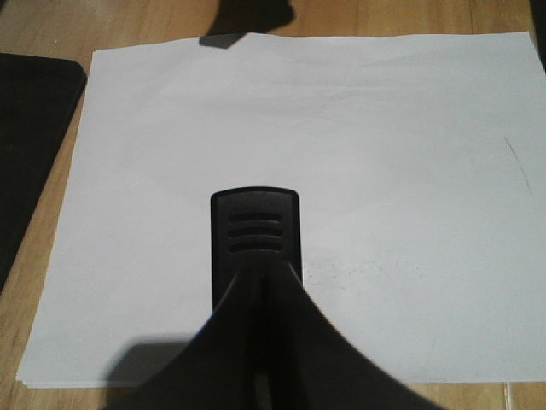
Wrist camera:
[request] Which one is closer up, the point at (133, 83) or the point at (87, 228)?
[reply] point at (87, 228)
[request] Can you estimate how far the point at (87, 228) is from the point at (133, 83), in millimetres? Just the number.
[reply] 106
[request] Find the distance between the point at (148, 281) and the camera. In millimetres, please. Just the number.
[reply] 228
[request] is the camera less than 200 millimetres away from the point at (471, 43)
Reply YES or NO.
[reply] NO.
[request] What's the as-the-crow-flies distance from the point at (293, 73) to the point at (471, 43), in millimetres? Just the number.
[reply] 118
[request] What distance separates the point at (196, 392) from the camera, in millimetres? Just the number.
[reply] 61
